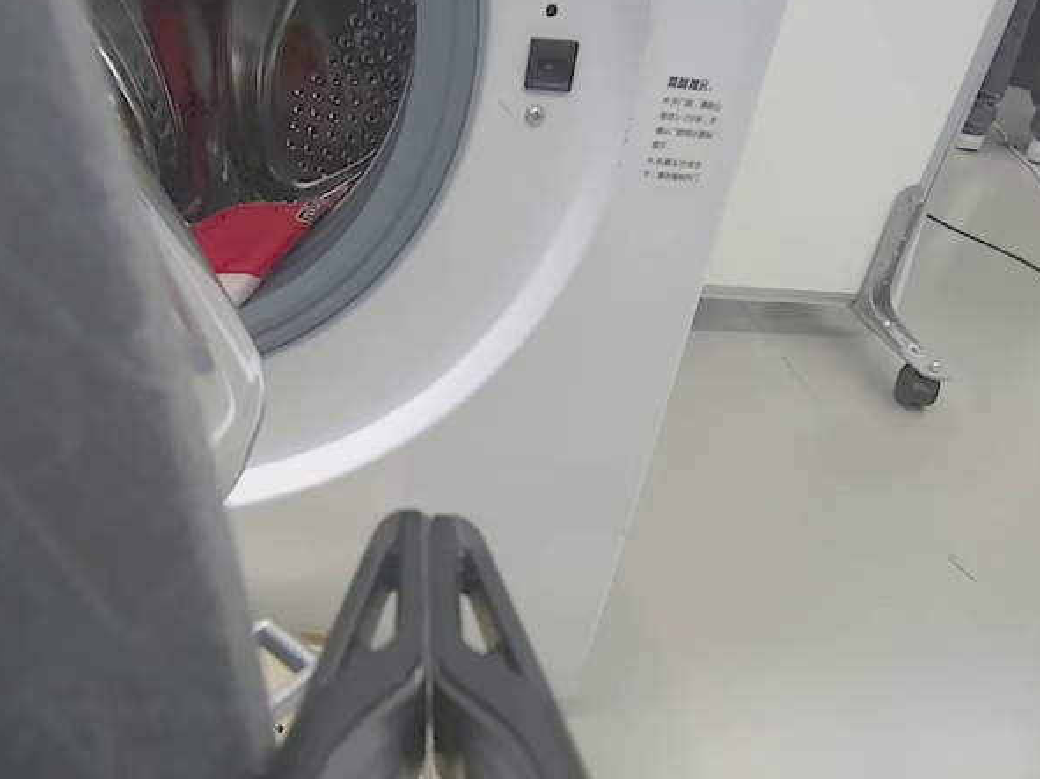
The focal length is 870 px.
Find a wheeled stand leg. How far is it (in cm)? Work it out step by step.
Pixel: (922, 371)
Edge pixels: (885, 224), (908, 407)
Span in the image = √((908 - 885)² + (407 - 224)²) = 184 px
True span ≈ 24.8 cm
Depth = focal length × true span / span in the image = 870 × 24.8 / 184 = 117.3 cm
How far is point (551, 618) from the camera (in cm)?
57.3
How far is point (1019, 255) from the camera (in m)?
1.596
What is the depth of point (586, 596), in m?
0.565
